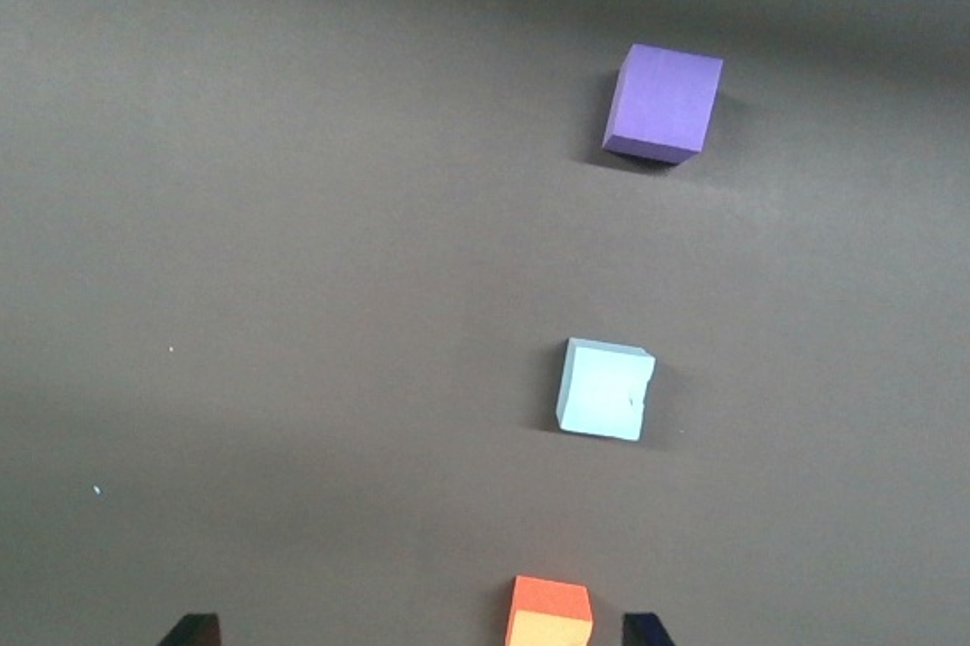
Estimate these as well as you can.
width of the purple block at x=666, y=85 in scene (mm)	63
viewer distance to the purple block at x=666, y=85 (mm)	450
